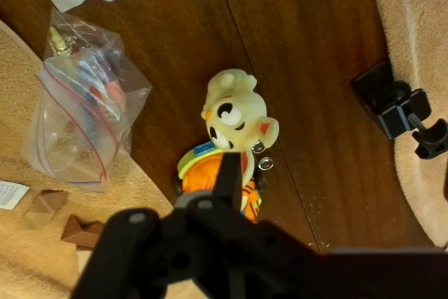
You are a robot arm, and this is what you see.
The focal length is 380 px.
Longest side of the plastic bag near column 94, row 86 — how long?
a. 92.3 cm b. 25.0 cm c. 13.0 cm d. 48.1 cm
c
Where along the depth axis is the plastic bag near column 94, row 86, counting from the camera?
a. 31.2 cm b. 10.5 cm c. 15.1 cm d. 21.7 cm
a
